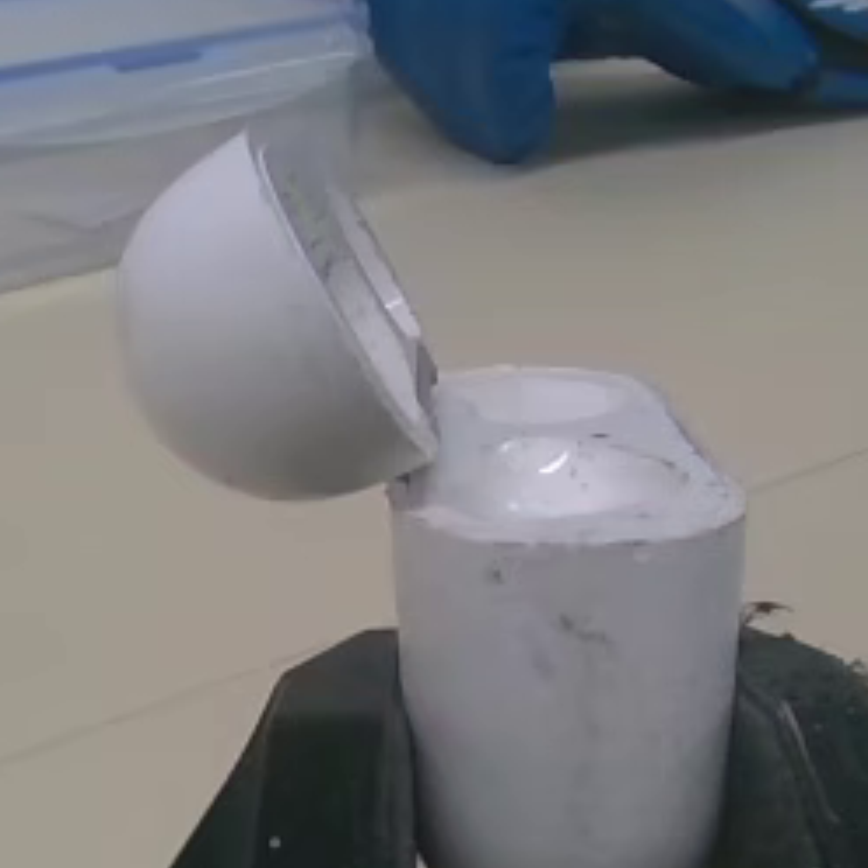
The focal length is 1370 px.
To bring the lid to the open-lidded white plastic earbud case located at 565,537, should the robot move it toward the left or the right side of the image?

right

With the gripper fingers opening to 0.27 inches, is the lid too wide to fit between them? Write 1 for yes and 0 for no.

1

